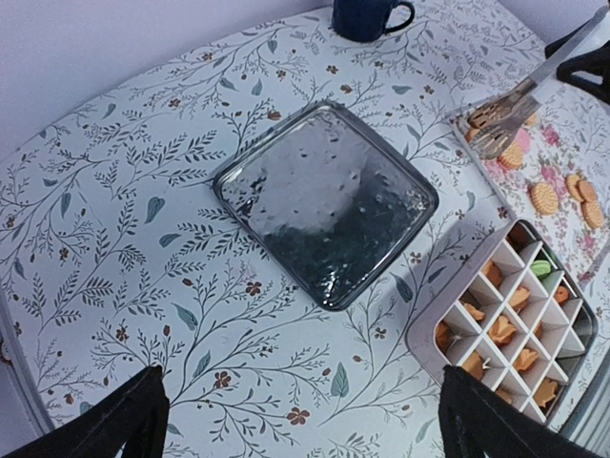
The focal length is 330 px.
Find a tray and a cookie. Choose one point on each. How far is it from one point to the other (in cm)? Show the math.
Tray: pixel (327, 196), depth ≈ 33.4 cm
Cookie: pixel (543, 196), depth ≈ 35.4 cm
Gap across the image ≈ 29.9 cm
Depth gap = 35.4 − 33.4 = 2.0 cm
Distance = √(gap across the image² + depth gap²) = √(29.9² + 2.0²) = 30.0 cm
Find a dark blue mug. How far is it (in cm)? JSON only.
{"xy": [358, 19], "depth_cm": 39.4}
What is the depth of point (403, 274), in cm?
31.5
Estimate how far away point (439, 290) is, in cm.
31.3
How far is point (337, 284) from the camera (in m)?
0.304
